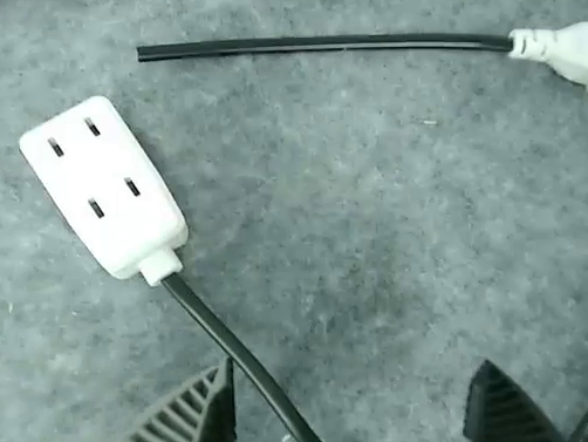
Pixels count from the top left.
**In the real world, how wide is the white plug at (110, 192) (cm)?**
2.9 cm.

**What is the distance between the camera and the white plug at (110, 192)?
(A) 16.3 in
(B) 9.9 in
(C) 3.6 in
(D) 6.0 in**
(D)

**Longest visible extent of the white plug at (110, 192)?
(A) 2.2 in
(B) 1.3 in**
(A)

